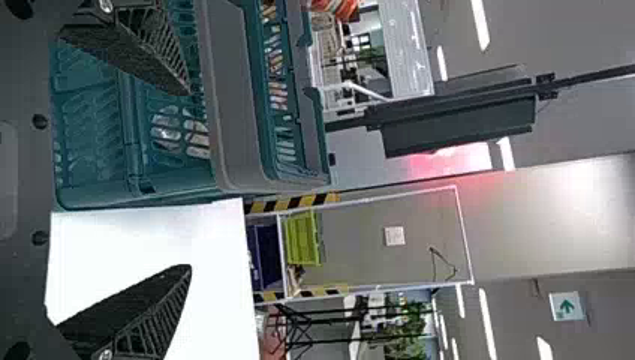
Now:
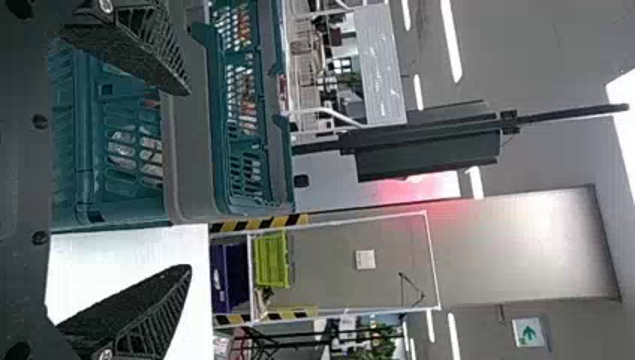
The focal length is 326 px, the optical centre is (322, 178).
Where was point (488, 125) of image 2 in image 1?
[523, 91]
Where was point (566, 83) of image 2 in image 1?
[610, 40]
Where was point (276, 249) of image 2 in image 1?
[305, 229]
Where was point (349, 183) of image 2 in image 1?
[377, 160]
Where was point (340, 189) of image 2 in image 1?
[368, 167]
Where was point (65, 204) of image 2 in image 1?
[117, 178]
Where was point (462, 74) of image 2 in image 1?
[489, 41]
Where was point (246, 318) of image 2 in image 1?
[279, 296]
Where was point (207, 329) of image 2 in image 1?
[249, 303]
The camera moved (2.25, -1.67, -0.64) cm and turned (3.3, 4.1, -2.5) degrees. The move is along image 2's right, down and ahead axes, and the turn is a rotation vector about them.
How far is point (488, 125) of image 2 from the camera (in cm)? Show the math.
Match in image 1: (523, 91)
Lens distortion: small
Corrected for the turn = (523, 91) rotated by (-3.3, -4.1, 2.5) degrees = (493, 122)
Disparity in x = 493 - 488 = 5 px, too small to triangulate
Depth: about 151.9 cm
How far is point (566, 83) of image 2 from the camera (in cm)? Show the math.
Match in image 1: (610, 40)
Lens distortion: small
Corrected for the turn = (610, 40) rotated by (-3.3, -4.1, 2.5) degrees = (570, 80)
Disparity in x = 570 - 566 = 4 px, too small to triangulate
Depth: about 232.7 cm
